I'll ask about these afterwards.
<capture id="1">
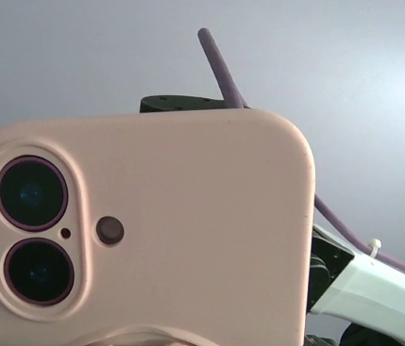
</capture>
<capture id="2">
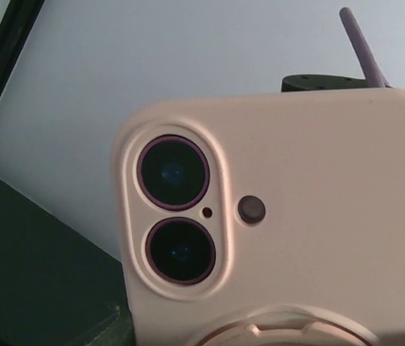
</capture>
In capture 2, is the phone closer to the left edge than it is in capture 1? No
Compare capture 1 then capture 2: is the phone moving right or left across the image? Right
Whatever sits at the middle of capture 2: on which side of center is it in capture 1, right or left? Left
